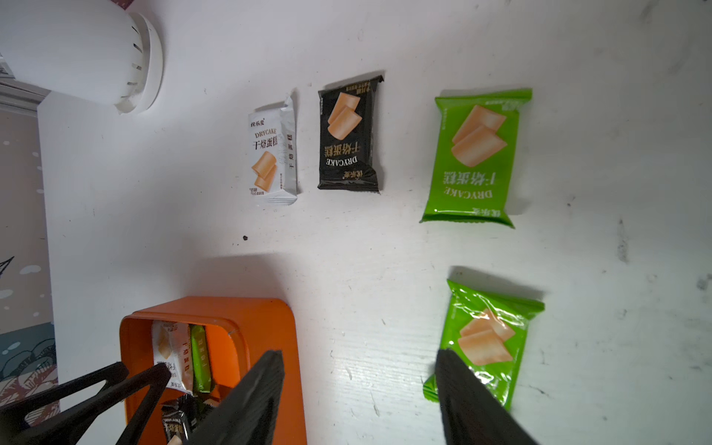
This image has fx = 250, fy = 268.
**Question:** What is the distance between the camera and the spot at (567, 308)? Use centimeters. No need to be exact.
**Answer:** 14 cm.

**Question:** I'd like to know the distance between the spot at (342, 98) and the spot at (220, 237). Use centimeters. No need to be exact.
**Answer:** 19 cm.

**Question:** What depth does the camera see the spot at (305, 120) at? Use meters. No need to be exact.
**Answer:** 0.22 m.

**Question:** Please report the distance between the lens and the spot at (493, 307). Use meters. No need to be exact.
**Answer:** 0.15 m.

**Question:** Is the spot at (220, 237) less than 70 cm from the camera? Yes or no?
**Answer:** Yes.

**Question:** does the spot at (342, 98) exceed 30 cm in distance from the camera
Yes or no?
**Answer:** No.

